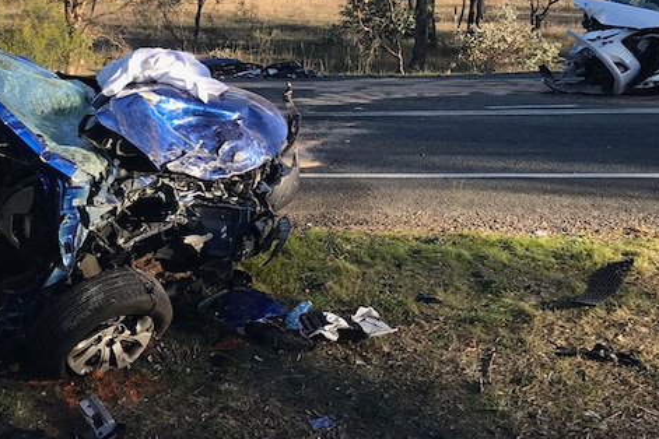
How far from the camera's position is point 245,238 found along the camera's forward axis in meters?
4.38

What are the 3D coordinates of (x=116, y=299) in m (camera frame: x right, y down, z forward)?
(-0.94, 0.36, 3.64)

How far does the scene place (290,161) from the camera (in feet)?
16.9

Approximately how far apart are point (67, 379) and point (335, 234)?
2.40 meters

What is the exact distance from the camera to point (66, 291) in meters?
3.64

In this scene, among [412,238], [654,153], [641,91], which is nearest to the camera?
[412,238]

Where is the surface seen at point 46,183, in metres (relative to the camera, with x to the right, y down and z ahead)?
(-1.25, -0.16, 3.58)

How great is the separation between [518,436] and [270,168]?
6.91 feet

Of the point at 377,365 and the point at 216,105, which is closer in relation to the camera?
the point at 377,365

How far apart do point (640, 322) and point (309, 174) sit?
375 cm

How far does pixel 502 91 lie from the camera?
1241 cm

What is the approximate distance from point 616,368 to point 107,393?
232cm

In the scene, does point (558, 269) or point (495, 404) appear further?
point (558, 269)

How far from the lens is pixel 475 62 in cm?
2053

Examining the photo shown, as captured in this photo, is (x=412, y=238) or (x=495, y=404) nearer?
(x=495, y=404)

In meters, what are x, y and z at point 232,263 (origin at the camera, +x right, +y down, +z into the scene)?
(-0.52, 0.23, 4.39)

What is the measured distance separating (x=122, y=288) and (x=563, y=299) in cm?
241

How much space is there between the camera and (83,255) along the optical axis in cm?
375

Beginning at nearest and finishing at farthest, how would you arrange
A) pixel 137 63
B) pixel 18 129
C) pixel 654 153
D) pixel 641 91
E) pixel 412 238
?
1. pixel 18 129
2. pixel 137 63
3. pixel 412 238
4. pixel 654 153
5. pixel 641 91

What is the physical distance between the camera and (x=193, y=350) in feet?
13.3

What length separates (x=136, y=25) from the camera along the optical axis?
31356 millimetres

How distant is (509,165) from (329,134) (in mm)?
2300

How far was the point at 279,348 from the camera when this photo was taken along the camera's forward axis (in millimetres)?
4074
